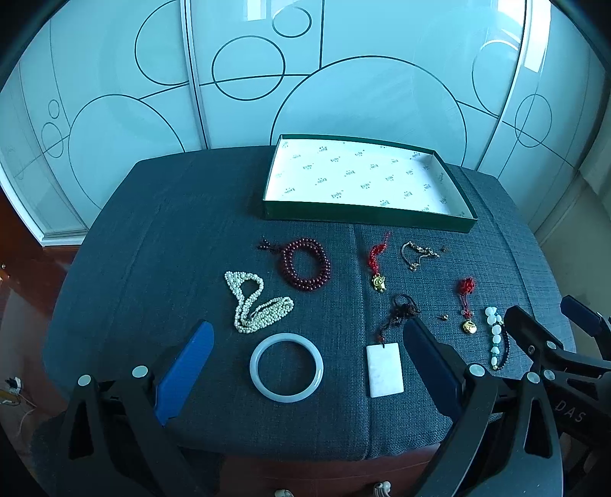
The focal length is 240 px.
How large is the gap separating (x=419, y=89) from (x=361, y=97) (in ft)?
0.434

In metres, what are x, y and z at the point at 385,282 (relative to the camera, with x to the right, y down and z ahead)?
(0.092, 0.032, 0.267)

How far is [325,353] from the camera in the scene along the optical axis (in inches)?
8.57

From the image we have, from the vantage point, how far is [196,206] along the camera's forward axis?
1.107ft

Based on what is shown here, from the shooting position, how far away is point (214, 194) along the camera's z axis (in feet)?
1.167

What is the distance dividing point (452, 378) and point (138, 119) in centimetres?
68.3

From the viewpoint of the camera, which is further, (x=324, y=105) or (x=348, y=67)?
(x=324, y=105)

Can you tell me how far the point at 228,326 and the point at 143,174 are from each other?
417 millimetres

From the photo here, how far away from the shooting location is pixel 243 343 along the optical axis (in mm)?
220

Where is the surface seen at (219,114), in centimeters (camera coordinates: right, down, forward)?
(-19.4, -31.0, 42.0)

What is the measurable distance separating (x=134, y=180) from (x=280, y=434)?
53.8 cm

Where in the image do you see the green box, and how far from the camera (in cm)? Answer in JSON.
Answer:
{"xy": [367, 218], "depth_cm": 31.1}

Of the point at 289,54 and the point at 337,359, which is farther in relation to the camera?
the point at 289,54

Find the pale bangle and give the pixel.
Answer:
(286, 367)

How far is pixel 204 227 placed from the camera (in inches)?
12.26

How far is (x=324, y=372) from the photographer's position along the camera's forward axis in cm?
20.5

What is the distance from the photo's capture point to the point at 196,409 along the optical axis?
174mm

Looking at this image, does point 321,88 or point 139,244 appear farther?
point 321,88

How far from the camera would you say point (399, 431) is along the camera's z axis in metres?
0.166
